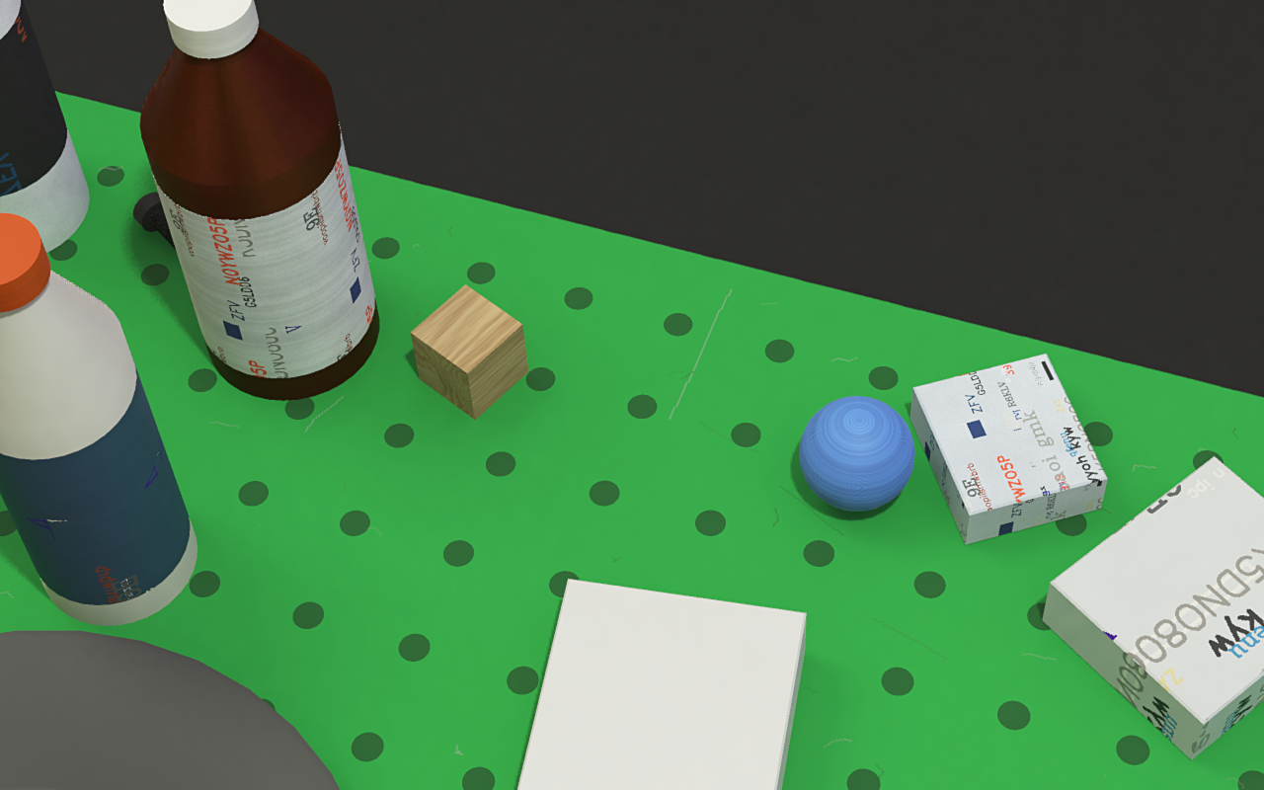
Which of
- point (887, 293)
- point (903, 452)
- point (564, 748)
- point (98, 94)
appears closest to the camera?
point (564, 748)

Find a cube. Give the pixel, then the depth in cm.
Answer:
(470,352), 89.1 cm

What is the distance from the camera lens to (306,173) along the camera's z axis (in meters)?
0.826

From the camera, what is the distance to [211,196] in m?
0.820

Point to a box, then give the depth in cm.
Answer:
(1007,448), 86.6 cm

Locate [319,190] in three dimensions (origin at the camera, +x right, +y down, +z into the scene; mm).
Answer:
(-112, -74, 838)

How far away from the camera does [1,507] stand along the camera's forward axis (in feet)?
2.934

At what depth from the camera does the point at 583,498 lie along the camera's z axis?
34.89 inches

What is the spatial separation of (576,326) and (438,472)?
0.283 feet

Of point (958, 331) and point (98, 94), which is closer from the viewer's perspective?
point (958, 331)

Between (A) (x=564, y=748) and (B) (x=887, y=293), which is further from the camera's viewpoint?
(B) (x=887, y=293)

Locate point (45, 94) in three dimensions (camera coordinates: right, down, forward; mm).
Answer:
(-231, -119, 923)

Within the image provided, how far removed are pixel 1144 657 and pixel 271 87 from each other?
0.360 m

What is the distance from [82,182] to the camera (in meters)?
0.974

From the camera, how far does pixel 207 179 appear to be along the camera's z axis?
0.814 m

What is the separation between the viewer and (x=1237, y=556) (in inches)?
32.56

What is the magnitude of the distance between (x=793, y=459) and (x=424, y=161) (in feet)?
3.239

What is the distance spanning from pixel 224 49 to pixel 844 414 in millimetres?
256

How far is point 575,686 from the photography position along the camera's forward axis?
2.645 ft
